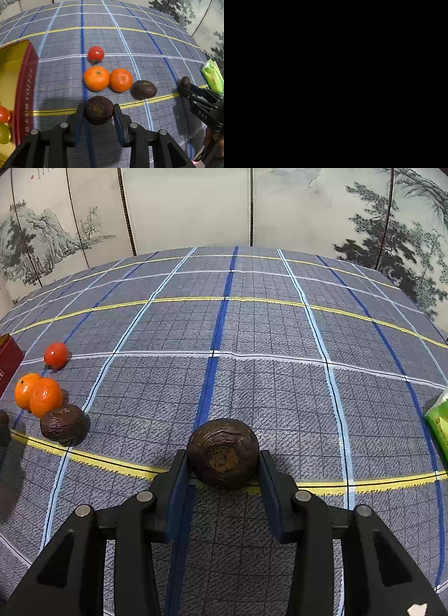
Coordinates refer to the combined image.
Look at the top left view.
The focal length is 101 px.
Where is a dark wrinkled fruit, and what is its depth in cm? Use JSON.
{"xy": [98, 110], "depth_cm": 10.6}
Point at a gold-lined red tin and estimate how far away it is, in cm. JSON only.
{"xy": [23, 84], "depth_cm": 12.0}
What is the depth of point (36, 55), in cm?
17.6
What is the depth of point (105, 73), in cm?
14.7
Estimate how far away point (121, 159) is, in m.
0.113
